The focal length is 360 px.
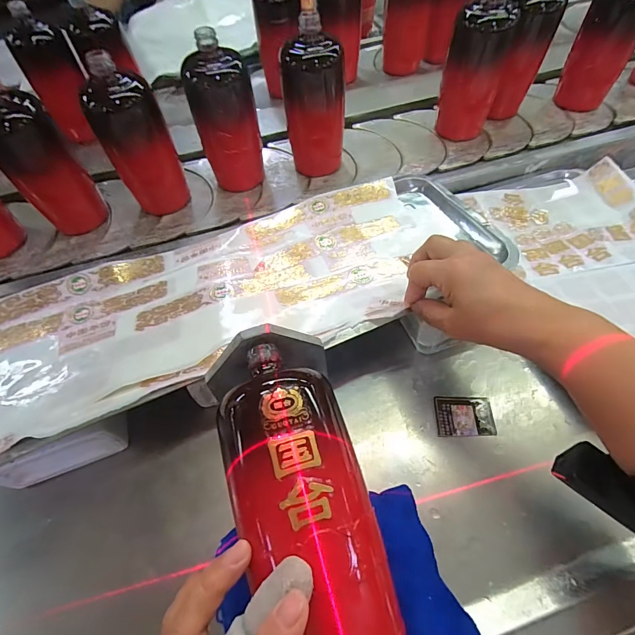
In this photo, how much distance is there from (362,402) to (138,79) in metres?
0.449

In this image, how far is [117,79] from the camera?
1.336ft

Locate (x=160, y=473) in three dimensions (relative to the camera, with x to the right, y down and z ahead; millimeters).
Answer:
(-146, 145, 335)

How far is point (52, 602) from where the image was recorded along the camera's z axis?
28.8cm

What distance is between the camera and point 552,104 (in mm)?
624

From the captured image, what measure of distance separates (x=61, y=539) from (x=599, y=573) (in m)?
0.430

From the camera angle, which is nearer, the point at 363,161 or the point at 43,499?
the point at 43,499

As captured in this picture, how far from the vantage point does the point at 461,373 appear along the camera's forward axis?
0.371m

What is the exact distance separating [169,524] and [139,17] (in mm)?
1023

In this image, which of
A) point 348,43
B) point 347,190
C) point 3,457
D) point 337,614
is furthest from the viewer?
point 348,43

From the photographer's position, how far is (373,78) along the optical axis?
0.734 m

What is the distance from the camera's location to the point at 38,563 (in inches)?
11.89

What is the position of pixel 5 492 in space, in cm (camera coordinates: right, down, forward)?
(-28.6, 16.0, 33.1)

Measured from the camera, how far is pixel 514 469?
315 mm

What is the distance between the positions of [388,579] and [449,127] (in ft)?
2.031

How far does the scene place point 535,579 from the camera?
0.269m

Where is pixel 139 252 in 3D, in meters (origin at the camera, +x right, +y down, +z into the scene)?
(-0.232, -0.085, 0.471)

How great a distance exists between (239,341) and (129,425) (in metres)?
0.178

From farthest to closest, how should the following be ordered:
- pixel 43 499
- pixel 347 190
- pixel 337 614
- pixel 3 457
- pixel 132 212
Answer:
pixel 132 212, pixel 347 190, pixel 43 499, pixel 3 457, pixel 337 614

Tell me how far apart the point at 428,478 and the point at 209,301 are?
0.878ft

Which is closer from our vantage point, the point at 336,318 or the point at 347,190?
the point at 336,318

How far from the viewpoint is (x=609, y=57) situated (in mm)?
558
